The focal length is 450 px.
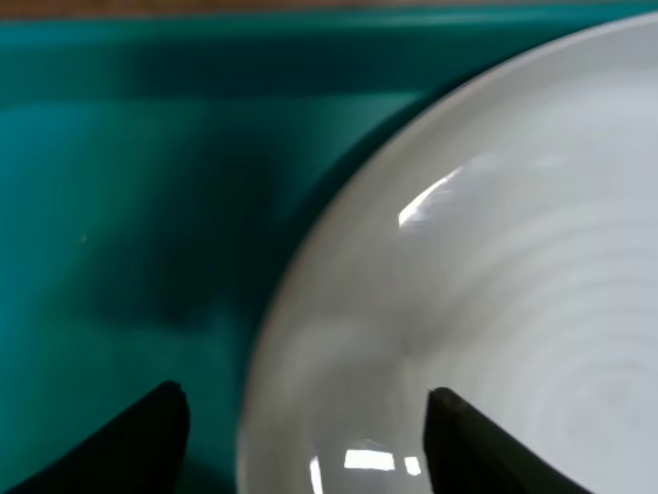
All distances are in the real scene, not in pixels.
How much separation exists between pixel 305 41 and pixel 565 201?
78 millimetres

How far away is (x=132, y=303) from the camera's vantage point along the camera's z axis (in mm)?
117

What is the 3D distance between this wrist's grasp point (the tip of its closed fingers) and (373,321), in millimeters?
34

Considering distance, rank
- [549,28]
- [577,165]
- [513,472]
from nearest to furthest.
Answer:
1. [513,472]
2. [549,28]
3. [577,165]

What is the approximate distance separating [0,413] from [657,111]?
0.19m

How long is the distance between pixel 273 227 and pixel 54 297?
0.06 metres

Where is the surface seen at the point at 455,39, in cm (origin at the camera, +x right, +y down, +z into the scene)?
(2.8, -4.6, 10.0)

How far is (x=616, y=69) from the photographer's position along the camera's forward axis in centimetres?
10.5

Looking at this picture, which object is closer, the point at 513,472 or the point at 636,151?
the point at 513,472

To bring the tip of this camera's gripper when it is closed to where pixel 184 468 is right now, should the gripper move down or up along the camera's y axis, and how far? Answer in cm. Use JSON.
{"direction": "down", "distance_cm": 3.0}

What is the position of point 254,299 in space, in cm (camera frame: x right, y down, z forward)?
(-2.0, 1.4, 11.8)

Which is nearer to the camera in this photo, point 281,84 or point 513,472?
point 513,472

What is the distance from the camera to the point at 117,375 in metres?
0.12

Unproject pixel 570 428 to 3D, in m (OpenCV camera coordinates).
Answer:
(0.068, 0.051, 0.128)

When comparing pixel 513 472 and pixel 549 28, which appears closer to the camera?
pixel 513 472

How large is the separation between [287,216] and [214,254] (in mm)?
22

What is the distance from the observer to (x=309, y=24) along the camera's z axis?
0.320 feet

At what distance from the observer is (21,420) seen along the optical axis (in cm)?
12.2

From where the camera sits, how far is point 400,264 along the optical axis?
0.388 ft

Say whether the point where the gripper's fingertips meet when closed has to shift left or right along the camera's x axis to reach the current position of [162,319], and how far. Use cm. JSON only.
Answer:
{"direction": "left", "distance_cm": 3.9}

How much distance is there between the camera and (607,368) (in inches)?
4.93

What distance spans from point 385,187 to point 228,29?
2.03 inches

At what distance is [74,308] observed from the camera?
11.6cm

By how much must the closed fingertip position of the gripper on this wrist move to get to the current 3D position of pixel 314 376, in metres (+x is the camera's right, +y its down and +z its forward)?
(0.002, 0.002, 0.027)

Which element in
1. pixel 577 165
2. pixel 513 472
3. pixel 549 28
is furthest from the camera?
pixel 577 165

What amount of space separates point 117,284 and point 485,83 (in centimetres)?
10.5

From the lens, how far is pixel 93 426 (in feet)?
0.40
